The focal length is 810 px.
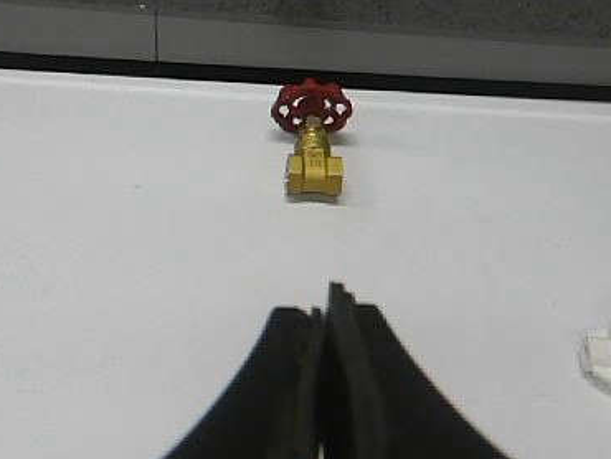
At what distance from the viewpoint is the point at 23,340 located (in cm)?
40.5

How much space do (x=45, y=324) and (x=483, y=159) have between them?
0.966ft

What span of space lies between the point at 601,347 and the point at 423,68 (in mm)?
255

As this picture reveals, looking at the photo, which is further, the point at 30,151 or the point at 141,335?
the point at 30,151

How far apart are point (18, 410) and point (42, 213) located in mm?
130

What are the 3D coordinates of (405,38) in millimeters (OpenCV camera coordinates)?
(71, -135, 566)

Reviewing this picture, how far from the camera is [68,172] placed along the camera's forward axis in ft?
1.630

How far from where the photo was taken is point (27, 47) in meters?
0.567

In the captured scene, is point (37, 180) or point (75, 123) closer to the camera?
point (37, 180)

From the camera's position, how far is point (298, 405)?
94 mm

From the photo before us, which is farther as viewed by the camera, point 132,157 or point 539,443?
point 132,157

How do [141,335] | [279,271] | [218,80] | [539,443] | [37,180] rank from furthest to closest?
[218,80], [37,180], [279,271], [141,335], [539,443]

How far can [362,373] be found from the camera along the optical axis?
10.1 centimetres

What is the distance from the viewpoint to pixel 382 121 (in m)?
0.561

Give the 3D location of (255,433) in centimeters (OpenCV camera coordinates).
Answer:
(-0.5, 2.1, 8.6)

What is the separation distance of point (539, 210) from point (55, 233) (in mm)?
291

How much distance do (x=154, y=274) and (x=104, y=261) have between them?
29 mm

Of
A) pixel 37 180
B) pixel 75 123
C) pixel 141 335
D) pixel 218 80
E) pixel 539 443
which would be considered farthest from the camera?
pixel 218 80

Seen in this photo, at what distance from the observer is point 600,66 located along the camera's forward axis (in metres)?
0.582

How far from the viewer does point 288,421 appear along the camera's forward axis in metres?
0.089

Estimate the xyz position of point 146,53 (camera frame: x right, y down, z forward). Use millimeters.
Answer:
(-114, -126, 574)

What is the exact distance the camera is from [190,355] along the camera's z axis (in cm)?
40.7

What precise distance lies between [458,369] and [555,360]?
0.174 ft
